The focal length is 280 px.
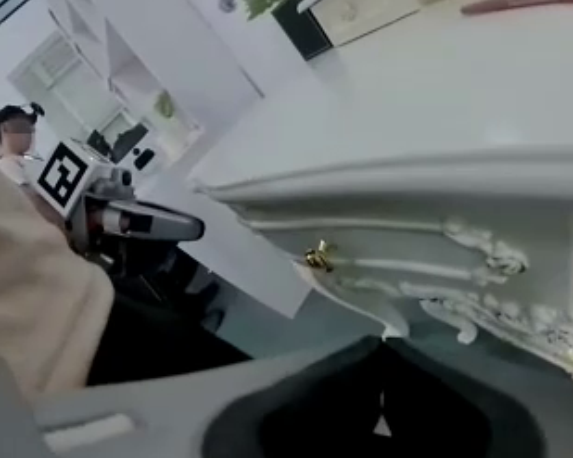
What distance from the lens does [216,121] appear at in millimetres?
1008

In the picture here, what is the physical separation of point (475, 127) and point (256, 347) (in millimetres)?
1550

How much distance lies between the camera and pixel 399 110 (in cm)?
13.0

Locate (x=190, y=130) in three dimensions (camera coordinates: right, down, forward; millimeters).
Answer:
(-399, -379, 1124)

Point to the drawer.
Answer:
(447, 284)

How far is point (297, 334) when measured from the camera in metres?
1.313

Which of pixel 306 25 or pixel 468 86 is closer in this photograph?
pixel 468 86

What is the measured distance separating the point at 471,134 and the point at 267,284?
1219 mm

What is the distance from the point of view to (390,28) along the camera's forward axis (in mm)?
279

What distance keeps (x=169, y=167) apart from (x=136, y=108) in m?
0.915

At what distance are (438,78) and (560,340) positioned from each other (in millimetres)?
216

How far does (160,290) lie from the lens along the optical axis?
188.4cm

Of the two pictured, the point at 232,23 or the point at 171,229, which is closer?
the point at 171,229

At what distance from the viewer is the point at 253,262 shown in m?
1.197

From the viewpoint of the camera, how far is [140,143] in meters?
2.216

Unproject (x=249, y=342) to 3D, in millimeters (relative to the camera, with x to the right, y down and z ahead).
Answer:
(-216, 601, 1533)

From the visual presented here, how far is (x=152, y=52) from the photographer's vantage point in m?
0.856

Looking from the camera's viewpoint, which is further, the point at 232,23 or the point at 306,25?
the point at 232,23
